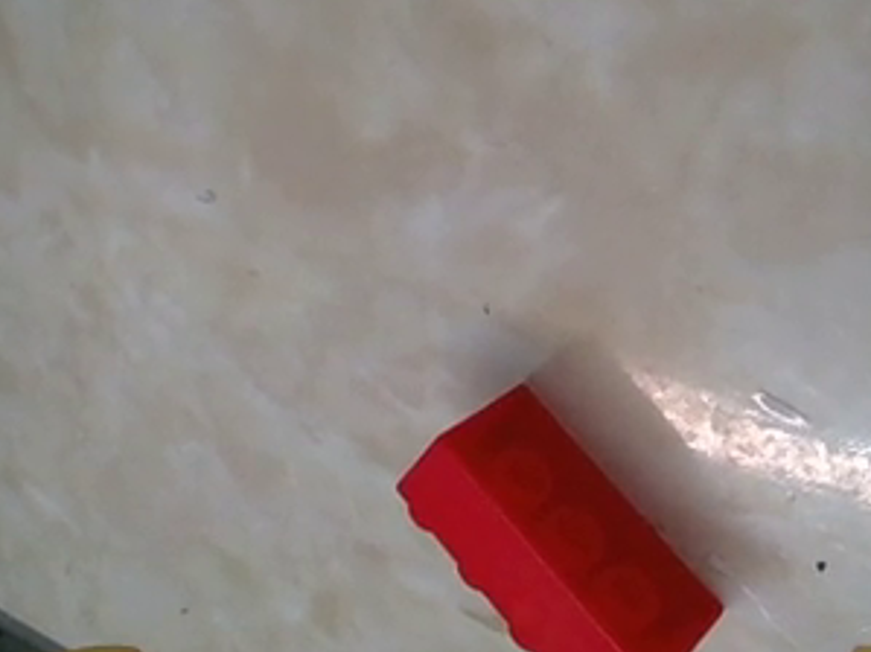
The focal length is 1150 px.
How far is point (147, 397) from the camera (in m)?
0.329
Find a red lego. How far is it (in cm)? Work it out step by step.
Location: (537, 528)
Edge pixels: (499, 607), (621, 499)
Span in pixels = √((621 - 499)² + (607 - 499)²) = 163 px
Real span ≈ 3.4 cm
Depth = focal length · real span / span in pixels = 1150 · 3.4 / 163 = 24.0 cm
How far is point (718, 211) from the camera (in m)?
0.214
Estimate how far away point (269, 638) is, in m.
0.326
